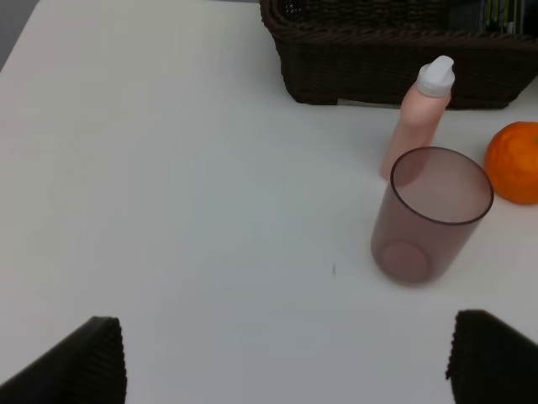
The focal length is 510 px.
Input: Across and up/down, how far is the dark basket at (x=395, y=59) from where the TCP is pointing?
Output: Right by 10.9 cm, up by 1.6 cm
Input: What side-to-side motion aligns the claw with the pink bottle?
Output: Right by 11.6 cm
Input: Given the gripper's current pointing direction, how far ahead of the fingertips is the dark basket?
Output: Approximately 37.6 cm
